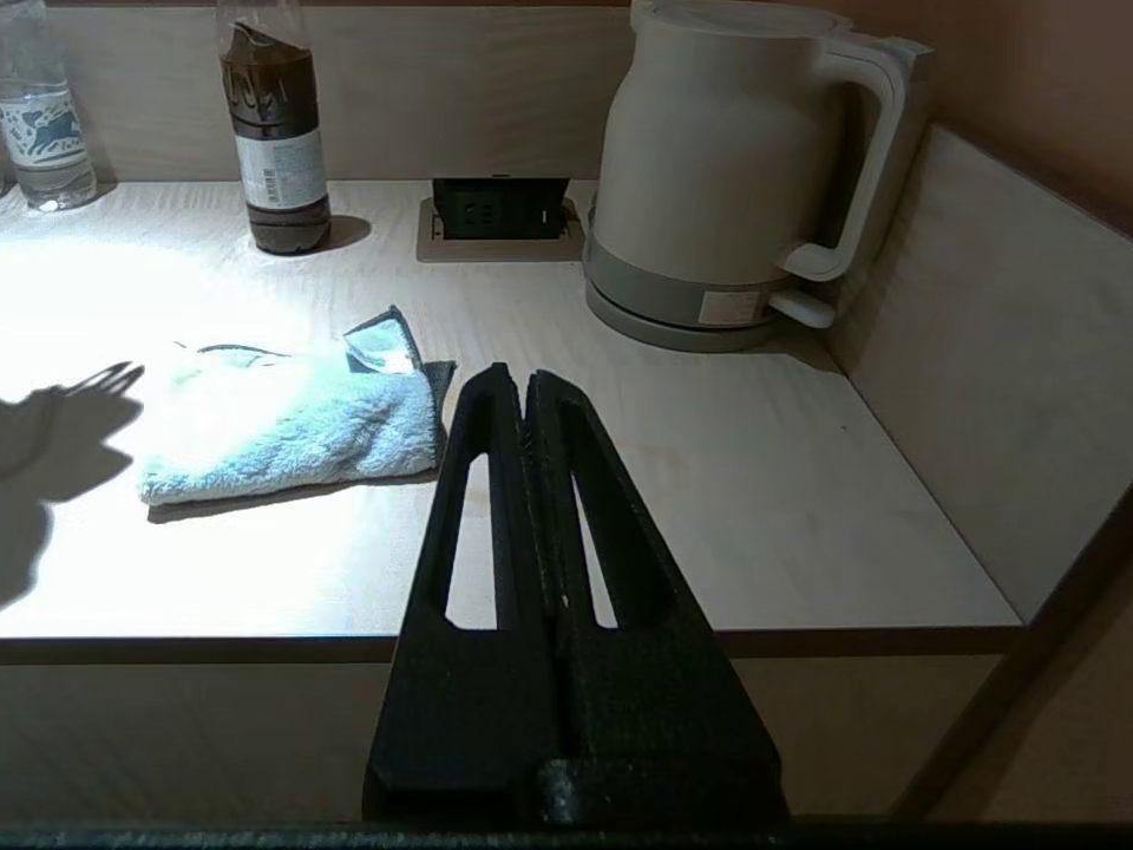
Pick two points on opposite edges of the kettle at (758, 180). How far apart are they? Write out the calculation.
True size: about 16.9 cm
Edges: (603, 151), (892, 206)
Size in pixels = sqrt((892 - 603)^2 + (206 - 151)^2) = 294 px
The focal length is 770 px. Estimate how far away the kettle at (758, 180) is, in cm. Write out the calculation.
Depth = focal length * true size / size in pixels = 770 * 16.9 / 294 = 44.3 cm
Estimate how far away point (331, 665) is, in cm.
33.7
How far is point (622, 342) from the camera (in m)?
0.51
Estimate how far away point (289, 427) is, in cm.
38.7
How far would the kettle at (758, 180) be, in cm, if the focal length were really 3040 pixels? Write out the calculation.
Depth = focal length * true size / size in pixels = 3040 * 16.9 / 294 = 174.7 cm
